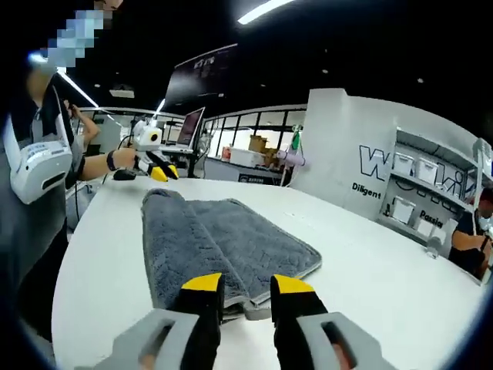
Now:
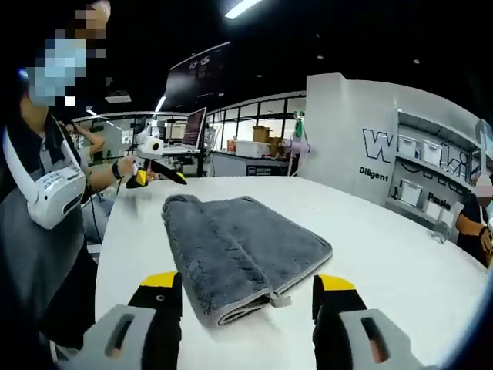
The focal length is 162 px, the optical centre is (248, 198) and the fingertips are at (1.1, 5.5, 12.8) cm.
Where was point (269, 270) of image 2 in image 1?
[247, 275]
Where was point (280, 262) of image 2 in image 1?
[262, 268]
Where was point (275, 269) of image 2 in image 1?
[255, 275]
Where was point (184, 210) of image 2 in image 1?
[164, 205]
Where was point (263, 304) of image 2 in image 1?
[237, 314]
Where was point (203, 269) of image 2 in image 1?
[170, 265]
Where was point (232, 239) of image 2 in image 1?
[208, 237]
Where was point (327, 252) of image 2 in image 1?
[316, 261]
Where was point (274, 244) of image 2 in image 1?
[257, 248]
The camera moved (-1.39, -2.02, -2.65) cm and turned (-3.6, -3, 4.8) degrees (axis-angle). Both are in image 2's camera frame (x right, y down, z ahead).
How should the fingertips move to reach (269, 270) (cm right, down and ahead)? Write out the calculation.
Match in image 1: (247, 275)
Lens distortion: small
Corrected for the turn = (247, 275) rotated by (3.6, 3, -4.8) degrees = (261, 262)
Disparity in x = 261 - 269 = -8 px, too small to triangulate
Depth by eye ~ 21.9 cm
Right of the camera ~ 3.0 cm
Down from the camera ~ 10.5 cm
Offset = (right, down, depth) - fingertips = (3.0, 10.5, 21.9) - (1.1, 5.5, 12.8) = (1.9, 5.0, 9.1) cm
If I closed now, would that point be between the fingertips? no
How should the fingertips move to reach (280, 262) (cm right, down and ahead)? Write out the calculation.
Match in image 1: (262, 268)
Lens distortion: small
Corrected for the turn = (262, 268) rotated by (3.6, 3, -4.8) degrees = (275, 255)
Disparity in y = 255 - 262 = -7 px, too small to triangulate
Depth by eye ~ 23.9 cm
Right of the camera ~ 5.1 cm
Down from the camera ~ 10.2 cm
Offset = (right, down, depth) - fingertips = (5.1, 10.2, 23.9) - (1.1, 5.5, 12.8) = (4.0, 4.7, 11.1) cm
If I closed now, would that point be between the fingertips? no
